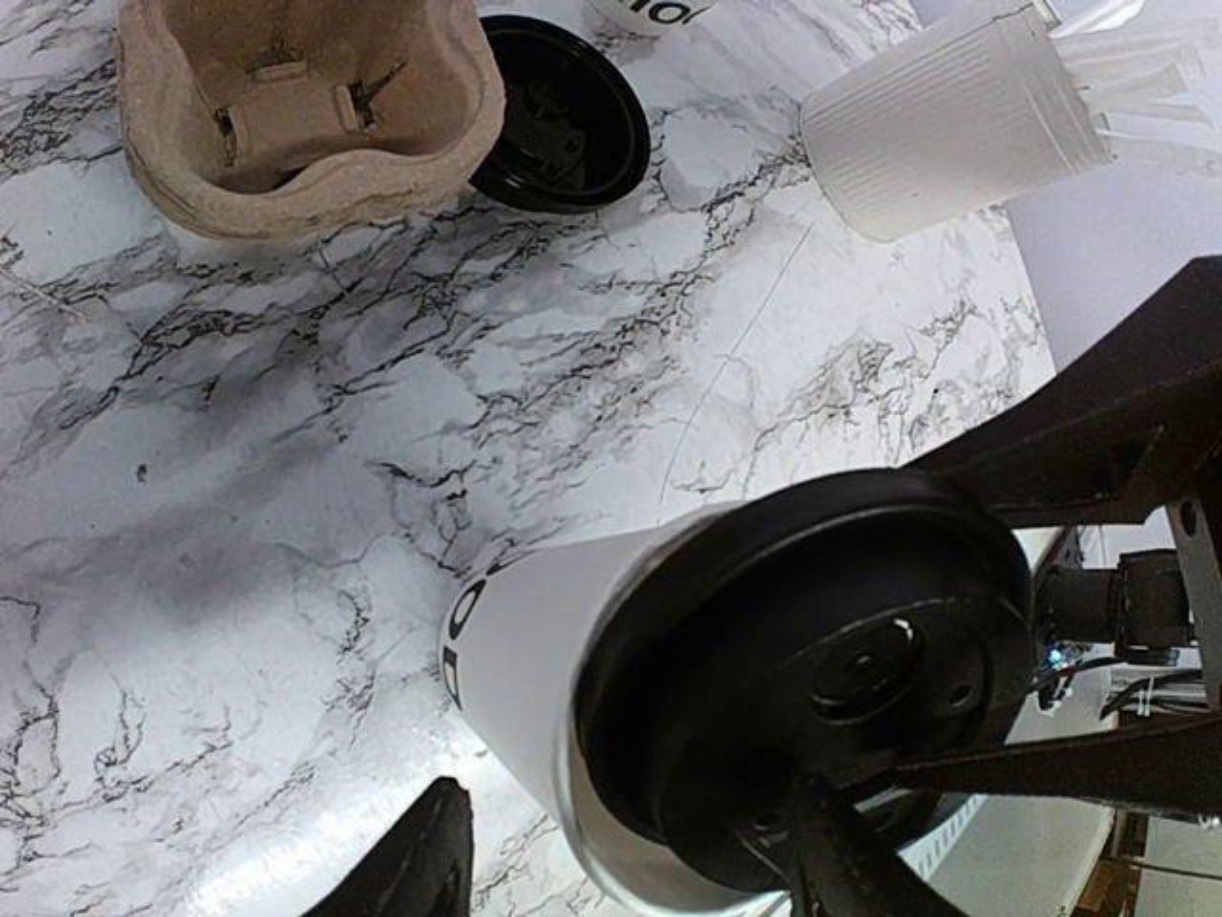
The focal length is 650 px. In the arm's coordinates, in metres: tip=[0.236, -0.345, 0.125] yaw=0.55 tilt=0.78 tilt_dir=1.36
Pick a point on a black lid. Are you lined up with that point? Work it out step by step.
Black lid: pixel (569, 151)
Where the gripper would land if lowered vertically: (628, 807)
Offset right in the picture ≈ 0.051 m, after correcting for the viewing angle (in raw pixels, the point is left of the landing spot)
Offset up in the picture ≈ 0.192 m
Picture right, in the arm's axes = (cos(yaw), sin(yaw)) = (cos(0.55), sin(0.55)) = (0.853, 0.523)
Picture up, in the arm's axes = (-sin(yaw), cos(yaw)) = (-0.523, 0.853)
Move = offset right × picture right + offset up × picture up = 0.051 × (0.853, 0.523) + 0.192 × (-0.523, 0.853) = (-0.057, 0.190) m
New position = tip + move = (0.236, -0.345) + (-0.057, 0.190) = (0.179, -0.155) m
Distance to move = √((-0.057)² + 0.190²) = 0.198 m
Lined up (within 0.02 m)? 0.198 ≥ 0.02, so no
